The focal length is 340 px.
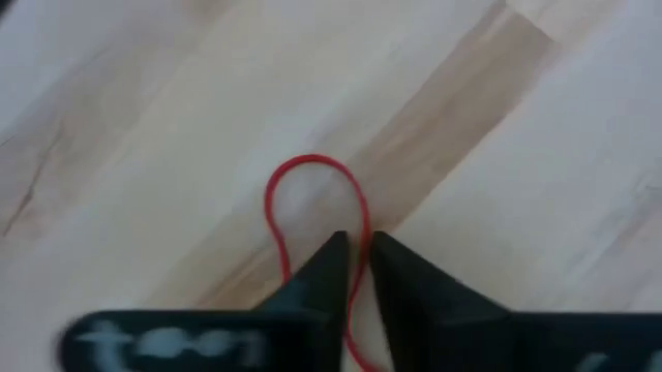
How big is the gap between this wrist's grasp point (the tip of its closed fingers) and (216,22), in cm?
9.0

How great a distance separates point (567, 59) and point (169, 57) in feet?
0.41

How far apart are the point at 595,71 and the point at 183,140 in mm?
128

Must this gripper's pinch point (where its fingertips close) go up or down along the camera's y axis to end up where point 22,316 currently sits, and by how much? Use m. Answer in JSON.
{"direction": "down", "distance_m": 0.023}

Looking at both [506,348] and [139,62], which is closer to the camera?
[506,348]

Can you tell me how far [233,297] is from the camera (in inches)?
4.05

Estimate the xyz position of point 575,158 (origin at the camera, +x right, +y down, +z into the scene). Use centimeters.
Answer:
(7.1, -0.9, 9.7)

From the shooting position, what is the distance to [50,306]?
0.11m

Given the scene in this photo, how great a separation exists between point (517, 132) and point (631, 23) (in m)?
0.05

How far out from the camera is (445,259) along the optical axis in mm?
98

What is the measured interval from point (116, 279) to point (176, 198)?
0.03m

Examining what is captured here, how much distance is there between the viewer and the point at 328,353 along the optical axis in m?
0.04

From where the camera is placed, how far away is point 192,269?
0.10 meters

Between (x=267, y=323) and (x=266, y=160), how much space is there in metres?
0.07

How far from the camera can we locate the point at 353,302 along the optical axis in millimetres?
99

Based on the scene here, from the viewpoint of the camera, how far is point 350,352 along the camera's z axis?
0.10 metres

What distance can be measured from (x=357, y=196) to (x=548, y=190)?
56 millimetres

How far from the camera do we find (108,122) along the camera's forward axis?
0.11 m

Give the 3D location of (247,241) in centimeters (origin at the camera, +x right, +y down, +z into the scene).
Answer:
(-2.6, 1.6, 10.4)

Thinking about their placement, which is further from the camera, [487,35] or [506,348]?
[487,35]

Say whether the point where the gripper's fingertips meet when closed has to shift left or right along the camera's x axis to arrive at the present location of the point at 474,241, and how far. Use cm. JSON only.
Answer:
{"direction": "right", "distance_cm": 3.1}

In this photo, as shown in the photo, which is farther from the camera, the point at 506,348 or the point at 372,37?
the point at 372,37

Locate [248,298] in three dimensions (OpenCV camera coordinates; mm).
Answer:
(-26, 33, 103)

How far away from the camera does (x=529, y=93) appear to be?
0.10 m

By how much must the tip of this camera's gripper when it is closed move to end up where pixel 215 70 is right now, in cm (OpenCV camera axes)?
(-4.9, -5.8, 0.0)
